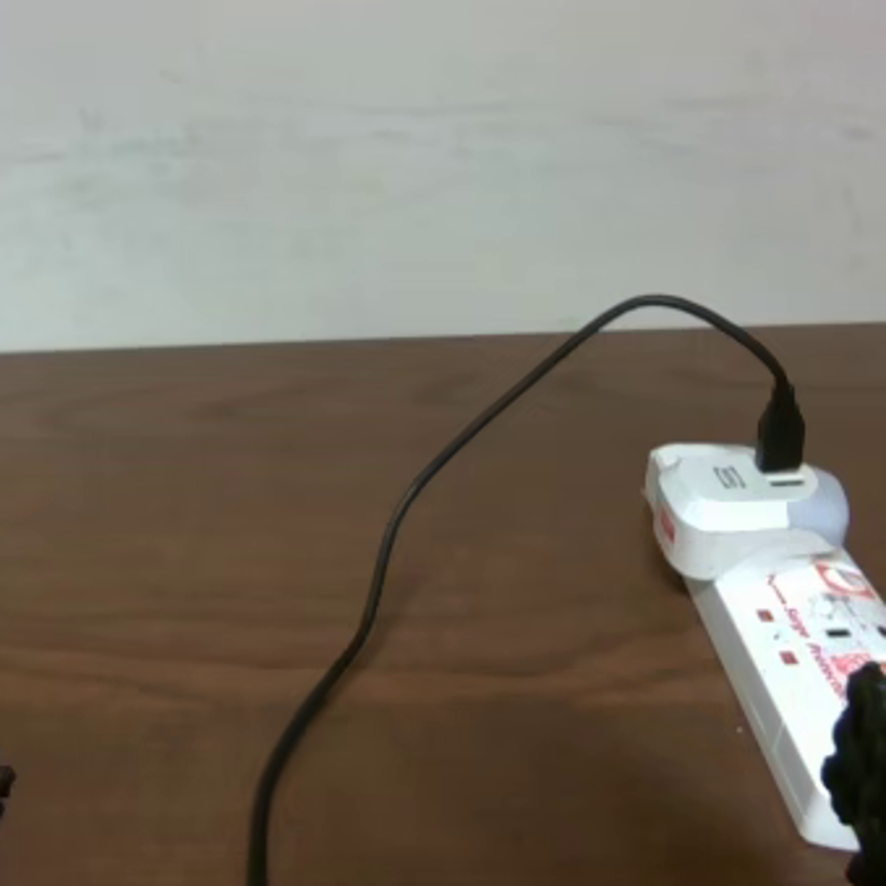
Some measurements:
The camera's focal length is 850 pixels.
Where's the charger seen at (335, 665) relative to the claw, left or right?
left
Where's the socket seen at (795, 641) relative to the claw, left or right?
right
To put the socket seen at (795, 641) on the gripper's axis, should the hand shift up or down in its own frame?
down
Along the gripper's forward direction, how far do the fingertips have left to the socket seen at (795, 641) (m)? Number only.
0.181
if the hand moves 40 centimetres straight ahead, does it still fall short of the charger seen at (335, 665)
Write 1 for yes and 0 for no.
0
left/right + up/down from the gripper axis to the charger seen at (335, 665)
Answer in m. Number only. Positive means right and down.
-0.020, 0.141
